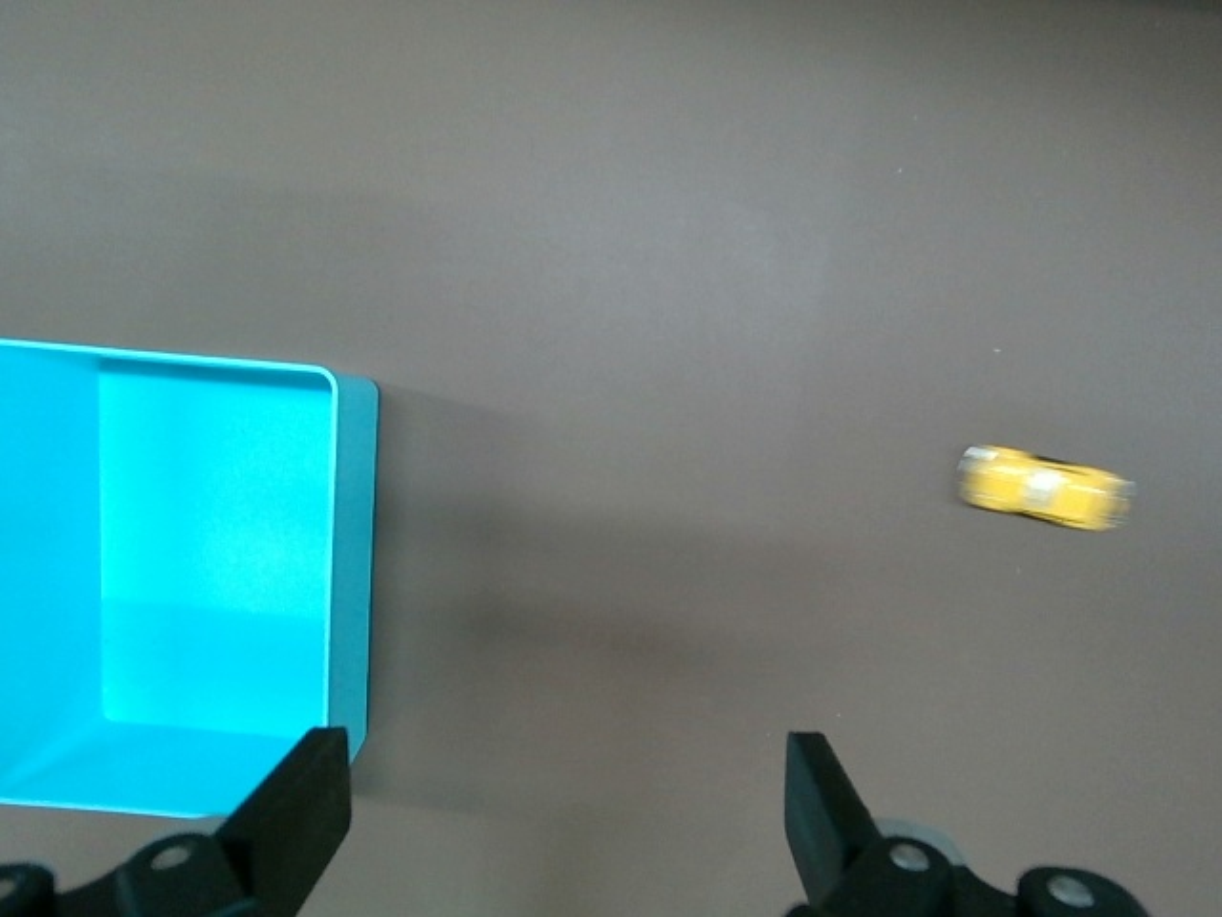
Let me know the length of the yellow beetle car.
=> 5.4 inches
In this image, is the yellow beetle car narrower than 1 inch? (yes/no)
=> No
